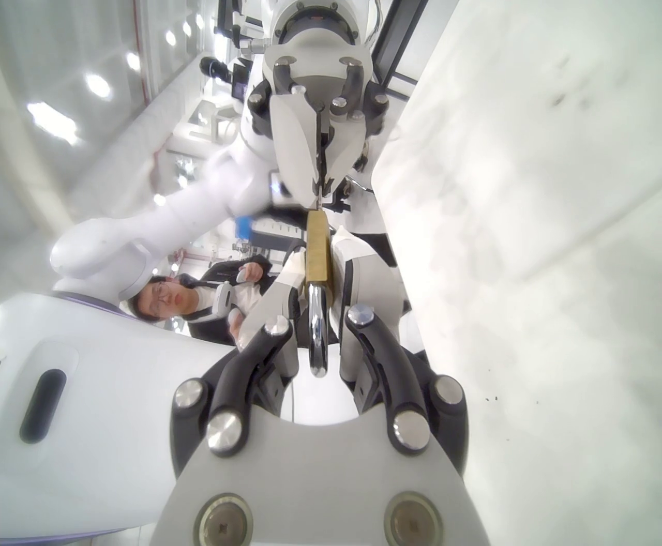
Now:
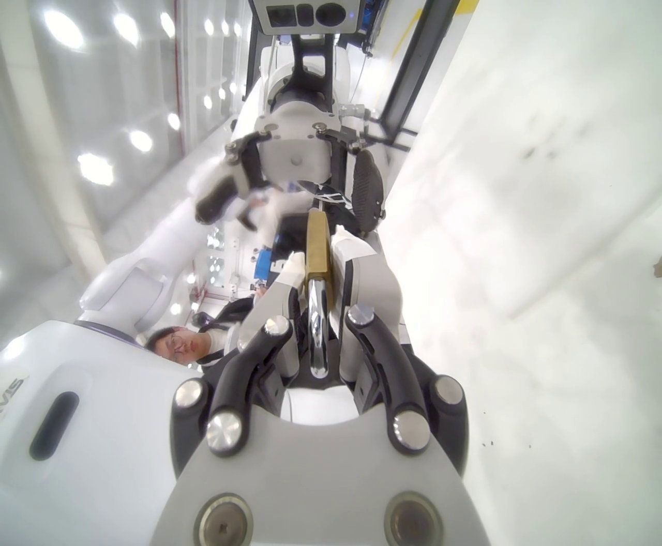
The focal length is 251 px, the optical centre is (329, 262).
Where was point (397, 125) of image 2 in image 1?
[389, 69]
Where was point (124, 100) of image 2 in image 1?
[77, 39]
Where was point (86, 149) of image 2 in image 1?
[39, 98]
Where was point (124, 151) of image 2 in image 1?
[81, 98]
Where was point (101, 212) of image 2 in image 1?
[62, 170]
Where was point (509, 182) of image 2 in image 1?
[531, 134]
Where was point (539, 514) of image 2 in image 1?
[544, 464]
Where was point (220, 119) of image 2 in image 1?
[186, 58]
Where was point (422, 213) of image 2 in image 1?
[425, 167]
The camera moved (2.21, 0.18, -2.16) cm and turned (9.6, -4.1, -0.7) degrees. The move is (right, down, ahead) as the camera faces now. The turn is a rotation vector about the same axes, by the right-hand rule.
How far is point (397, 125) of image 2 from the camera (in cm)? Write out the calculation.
In image 1: (389, 69)
Lens distortion: too large to triangulate
Estimated depth ≈ 118.4 cm
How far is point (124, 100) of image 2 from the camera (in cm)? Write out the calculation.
In image 1: (77, 39)
Lens distortion: too large to triangulate
Estimated depth ≈ 357.1 cm
